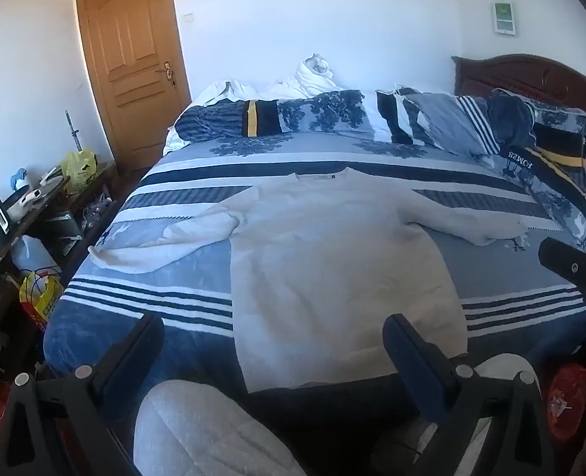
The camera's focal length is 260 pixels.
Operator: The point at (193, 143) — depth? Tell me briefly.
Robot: It's about 115.4 cm away.
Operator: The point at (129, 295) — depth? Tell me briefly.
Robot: It's about 46.4 cm away.
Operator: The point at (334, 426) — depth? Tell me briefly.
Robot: It's about 31.0 cm away.
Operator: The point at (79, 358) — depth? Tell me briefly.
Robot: It's about 34.1 cm away.
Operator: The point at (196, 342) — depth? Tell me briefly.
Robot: It's about 39.2 cm away.
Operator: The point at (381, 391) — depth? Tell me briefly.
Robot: It's about 32.5 cm away.
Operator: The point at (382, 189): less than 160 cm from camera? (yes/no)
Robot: Yes.
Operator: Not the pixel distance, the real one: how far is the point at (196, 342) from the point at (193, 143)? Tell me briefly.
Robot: My estimate is 105.1 cm.
